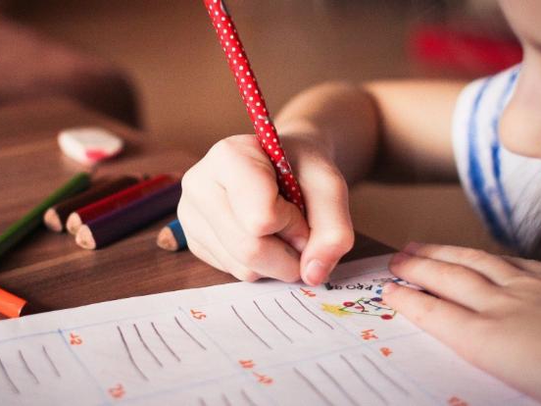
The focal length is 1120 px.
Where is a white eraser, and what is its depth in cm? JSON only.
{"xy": [89, 144], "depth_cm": 67.7}
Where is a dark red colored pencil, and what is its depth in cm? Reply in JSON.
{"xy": [115, 201], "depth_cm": 57.8}
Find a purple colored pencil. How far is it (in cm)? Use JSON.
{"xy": [129, 218], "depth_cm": 56.9}
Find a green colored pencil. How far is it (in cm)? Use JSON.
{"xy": [24, 227], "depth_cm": 56.4}
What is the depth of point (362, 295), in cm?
51.1
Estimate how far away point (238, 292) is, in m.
0.516
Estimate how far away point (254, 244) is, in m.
0.500
